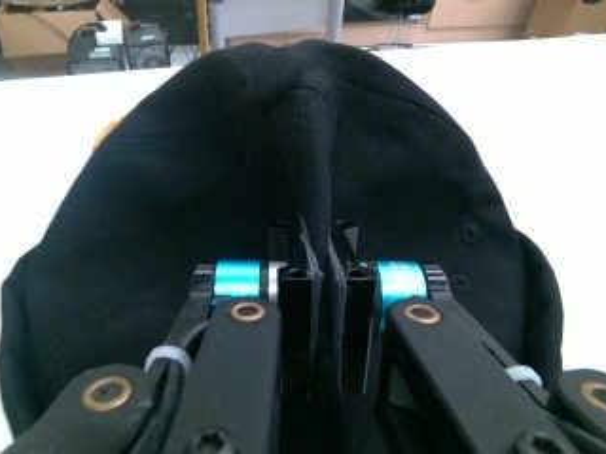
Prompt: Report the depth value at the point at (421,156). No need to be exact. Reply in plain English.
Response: It's about 16 centimetres away.

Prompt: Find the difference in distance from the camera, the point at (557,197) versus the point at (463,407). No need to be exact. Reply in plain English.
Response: The point at (557,197) is 20 centimetres farther back.

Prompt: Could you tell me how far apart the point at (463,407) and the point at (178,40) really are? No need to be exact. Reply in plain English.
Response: I'd say 280 centimetres.

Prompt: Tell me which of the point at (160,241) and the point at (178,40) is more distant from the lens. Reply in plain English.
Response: That would be the point at (178,40).

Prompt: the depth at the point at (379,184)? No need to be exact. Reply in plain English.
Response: I'd say 16 centimetres.

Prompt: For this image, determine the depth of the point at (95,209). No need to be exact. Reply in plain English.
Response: 15 centimetres from the camera.

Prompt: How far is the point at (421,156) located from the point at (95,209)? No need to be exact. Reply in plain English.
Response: ~13 centimetres

